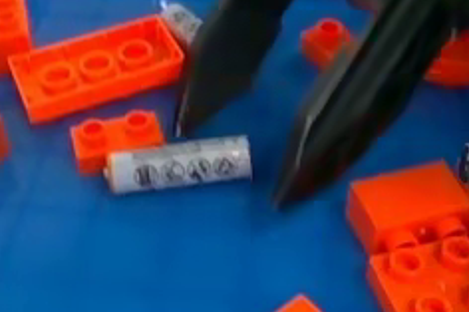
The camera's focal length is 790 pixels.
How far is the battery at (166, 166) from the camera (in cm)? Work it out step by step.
Physical span: about 4.5 cm
Endpoints: (104, 174), (248, 156)
Apparent span = sqrt((248 - 104)^2 + (174 - 156)^2) = 145 px
Depth = focal length * physical span / apparent span = 790 * 4.5 / 145 = 24.5 cm
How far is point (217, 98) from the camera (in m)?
0.265
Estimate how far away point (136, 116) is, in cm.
26.3
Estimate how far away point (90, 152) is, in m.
0.257
